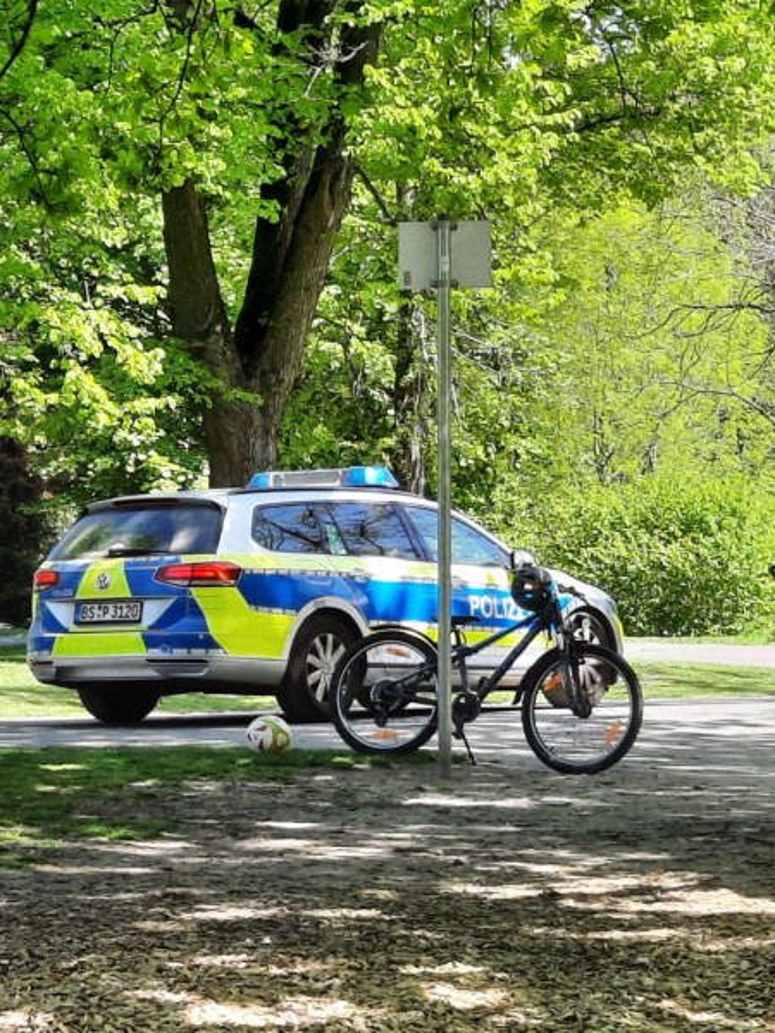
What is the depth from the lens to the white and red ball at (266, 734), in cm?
1261.7
